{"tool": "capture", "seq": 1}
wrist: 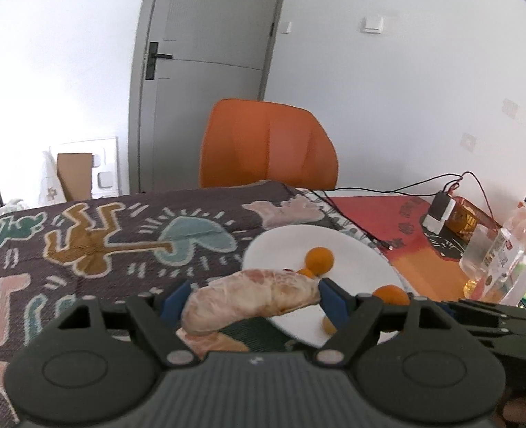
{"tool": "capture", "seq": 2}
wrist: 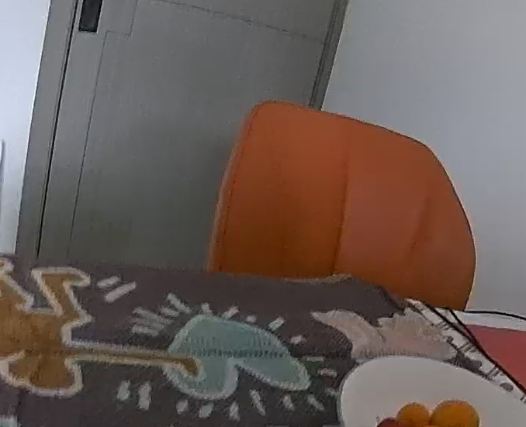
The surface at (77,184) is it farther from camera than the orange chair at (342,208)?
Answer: Yep.
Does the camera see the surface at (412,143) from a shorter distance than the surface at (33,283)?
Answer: Nope.
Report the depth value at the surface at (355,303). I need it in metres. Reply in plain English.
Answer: 0.597 m or so.
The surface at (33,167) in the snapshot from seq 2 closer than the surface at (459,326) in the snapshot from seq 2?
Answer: Nope.
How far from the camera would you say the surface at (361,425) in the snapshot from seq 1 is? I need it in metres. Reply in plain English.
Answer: About 0.034 m from the camera.
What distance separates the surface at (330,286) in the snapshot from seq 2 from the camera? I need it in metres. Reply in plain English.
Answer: Close to 0.634 m.
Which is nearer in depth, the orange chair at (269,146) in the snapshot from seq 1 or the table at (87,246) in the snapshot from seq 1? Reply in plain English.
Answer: The closer one is the table.
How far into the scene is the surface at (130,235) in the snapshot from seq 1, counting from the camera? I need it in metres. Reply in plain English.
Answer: Approximately 0.322 m.
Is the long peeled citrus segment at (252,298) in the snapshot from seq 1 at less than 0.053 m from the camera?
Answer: Nope.
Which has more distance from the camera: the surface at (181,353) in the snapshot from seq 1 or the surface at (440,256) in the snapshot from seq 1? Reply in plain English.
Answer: The surface at (440,256) in the snapshot from seq 1 is further away.
